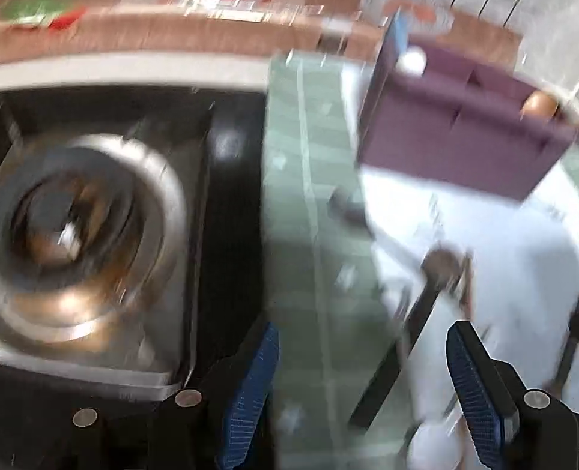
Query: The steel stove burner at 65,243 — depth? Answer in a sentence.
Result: Its depth is about 20.1 cm.
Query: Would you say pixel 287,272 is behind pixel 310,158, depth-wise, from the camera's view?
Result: No.
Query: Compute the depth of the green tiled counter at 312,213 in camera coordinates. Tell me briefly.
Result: Maybe 27.2 cm.
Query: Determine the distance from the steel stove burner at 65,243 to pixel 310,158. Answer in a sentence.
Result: I'd say 20.5 cm.
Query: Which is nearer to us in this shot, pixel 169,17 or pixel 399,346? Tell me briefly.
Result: Closer: pixel 399,346
